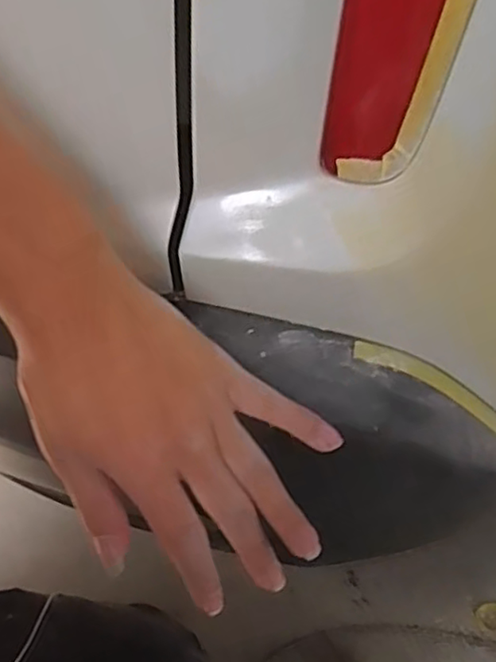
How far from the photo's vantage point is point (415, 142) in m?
0.298

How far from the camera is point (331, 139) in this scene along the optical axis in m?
0.309

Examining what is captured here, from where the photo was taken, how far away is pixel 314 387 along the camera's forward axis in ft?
1.102

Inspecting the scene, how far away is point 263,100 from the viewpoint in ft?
1.008

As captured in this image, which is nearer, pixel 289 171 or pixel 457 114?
pixel 457 114

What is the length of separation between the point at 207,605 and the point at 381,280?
179mm

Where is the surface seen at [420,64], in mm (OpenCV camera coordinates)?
(64, -95, 282)

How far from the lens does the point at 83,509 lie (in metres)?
0.282

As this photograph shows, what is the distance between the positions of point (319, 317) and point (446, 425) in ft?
0.309

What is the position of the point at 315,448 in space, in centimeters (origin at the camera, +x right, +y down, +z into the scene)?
(3.2, 6.0, 30.7)

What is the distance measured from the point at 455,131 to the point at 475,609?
0.730m

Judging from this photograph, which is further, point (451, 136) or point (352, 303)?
point (352, 303)

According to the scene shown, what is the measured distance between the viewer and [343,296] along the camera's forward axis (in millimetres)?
331

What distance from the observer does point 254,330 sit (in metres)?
0.349

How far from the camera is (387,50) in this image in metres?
0.285

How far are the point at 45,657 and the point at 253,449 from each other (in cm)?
32.7

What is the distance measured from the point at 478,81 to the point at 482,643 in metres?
0.740

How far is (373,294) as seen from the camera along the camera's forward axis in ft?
1.071

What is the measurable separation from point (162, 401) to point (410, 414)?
0.457 feet

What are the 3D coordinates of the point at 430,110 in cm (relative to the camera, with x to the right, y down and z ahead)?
(7.1, -8.1, 28.9)
